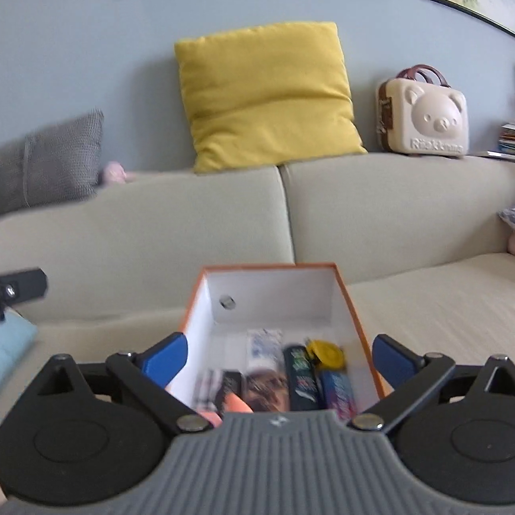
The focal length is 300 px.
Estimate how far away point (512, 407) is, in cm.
5.1
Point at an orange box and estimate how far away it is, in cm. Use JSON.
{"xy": [346, 301], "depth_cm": 42.7}
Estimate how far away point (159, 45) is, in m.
0.629
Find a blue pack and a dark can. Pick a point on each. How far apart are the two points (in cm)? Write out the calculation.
Blue pack: at (338, 390), depth: about 37.5 cm
Dark can: at (300, 378), depth: about 38.7 cm
Gap in the image plane: about 5.3 cm
Depth gap = 38.7 - 37.5 = 1.2 cm
Total distance = sqrt(gap in the image plane^2 + depth gap^2) = sqrt(5.3^2 + 1.2^2) = 5.4 cm
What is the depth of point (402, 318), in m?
0.534
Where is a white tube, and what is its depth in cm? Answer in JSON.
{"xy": [264, 348], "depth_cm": 48.8}
